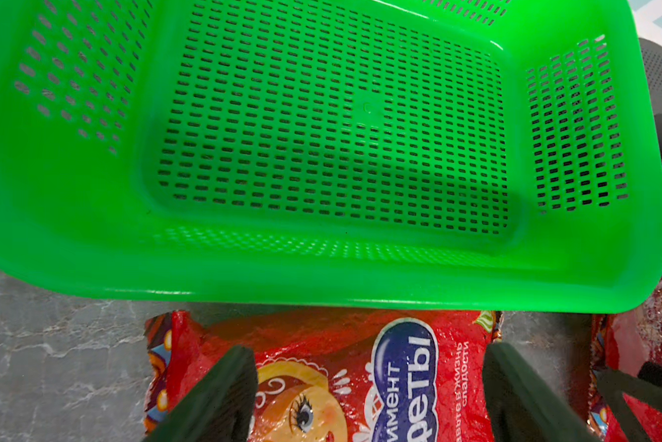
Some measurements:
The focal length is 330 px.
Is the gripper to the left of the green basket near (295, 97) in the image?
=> No.
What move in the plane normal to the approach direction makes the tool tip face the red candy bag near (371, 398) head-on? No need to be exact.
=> 0 centimetres right; 9 centimetres down.
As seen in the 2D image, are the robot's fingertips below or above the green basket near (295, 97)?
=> Below.
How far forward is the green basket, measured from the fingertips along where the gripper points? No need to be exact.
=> About 19 centimetres.
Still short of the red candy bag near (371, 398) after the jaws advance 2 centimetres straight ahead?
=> Yes.
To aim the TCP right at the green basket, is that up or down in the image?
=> Up.
